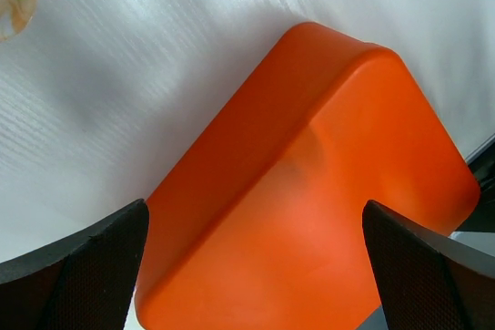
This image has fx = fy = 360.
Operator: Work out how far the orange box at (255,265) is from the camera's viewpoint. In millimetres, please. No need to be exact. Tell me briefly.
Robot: The z-distance from the camera to the orange box at (255,265) is 187 mm.
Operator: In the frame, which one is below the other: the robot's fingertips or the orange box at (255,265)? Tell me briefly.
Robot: The orange box at (255,265) appears below the robot's fingertips in the frame.
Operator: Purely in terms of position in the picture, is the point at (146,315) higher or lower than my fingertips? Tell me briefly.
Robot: The point at (146,315) is lower in the picture.
